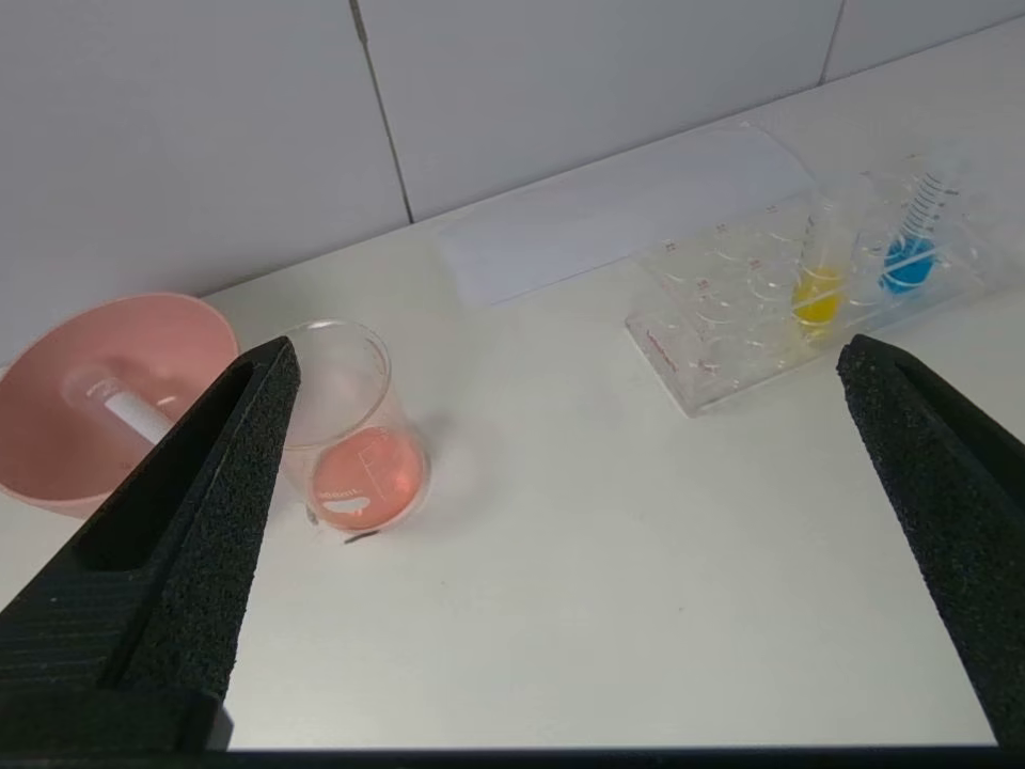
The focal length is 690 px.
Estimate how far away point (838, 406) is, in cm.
43.5
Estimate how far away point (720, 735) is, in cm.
33.4
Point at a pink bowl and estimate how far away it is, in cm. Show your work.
Pixel: (45, 426)
Edge pixels: (5, 490), (183, 295)
Size in pixels = √((183 - 5)² + (490 - 295)²) = 264 px
Real size ≈ 14.6 cm
Distance = focal length × real size / size in pixels = 690 × 14.6 / 264 = 38.2 cm
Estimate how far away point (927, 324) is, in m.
0.465
